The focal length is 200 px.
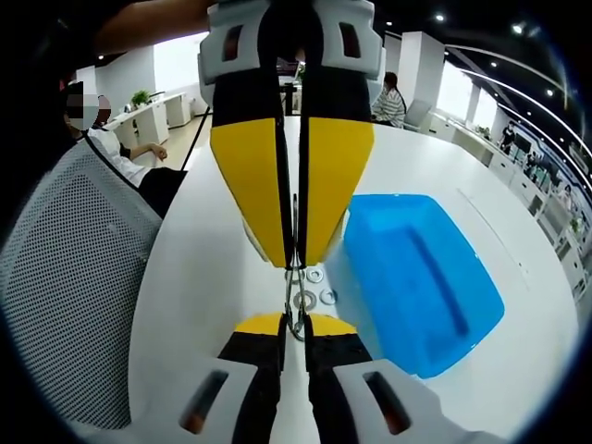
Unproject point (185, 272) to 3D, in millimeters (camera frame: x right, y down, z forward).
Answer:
(-111, 46, 168)

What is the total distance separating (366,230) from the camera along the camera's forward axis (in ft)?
0.50

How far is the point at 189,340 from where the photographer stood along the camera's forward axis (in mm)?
121

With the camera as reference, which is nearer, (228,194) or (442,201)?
(228,194)

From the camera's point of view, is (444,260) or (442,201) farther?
(442,201)

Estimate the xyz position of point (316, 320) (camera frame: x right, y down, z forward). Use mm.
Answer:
(10, 50, 95)

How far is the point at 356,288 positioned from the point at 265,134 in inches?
6.23

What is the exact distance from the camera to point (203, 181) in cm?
28.3

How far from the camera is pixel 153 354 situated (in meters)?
0.10

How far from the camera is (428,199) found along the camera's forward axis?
0.20 meters

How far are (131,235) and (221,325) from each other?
0.524ft

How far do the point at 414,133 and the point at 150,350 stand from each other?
98.6cm

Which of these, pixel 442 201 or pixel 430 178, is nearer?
pixel 442 201

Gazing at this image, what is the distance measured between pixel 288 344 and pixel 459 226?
12.37 inches

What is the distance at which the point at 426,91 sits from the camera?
266.7 centimetres

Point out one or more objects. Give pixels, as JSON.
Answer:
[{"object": "tweezers", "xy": [294, 278]}]

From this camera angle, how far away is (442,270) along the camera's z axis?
17.4 centimetres

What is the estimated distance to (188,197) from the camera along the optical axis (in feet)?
0.83
